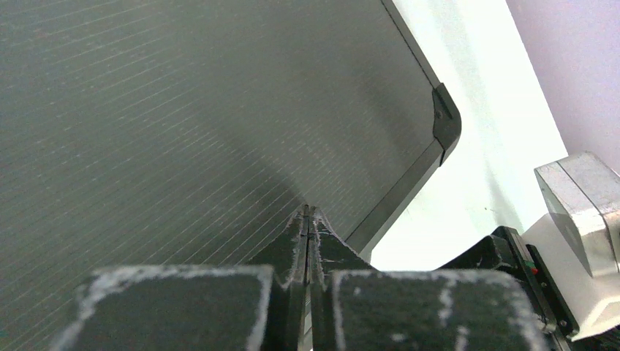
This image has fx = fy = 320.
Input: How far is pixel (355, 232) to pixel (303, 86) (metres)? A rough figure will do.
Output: about 0.08 m
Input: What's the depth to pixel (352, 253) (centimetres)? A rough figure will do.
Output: about 9 cm
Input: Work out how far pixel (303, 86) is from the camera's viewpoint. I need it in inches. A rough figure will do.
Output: about 7 in
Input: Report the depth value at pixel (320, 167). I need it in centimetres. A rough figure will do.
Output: about 17 cm
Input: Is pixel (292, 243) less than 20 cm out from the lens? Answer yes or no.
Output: yes
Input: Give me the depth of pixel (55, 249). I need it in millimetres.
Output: about 100 mm
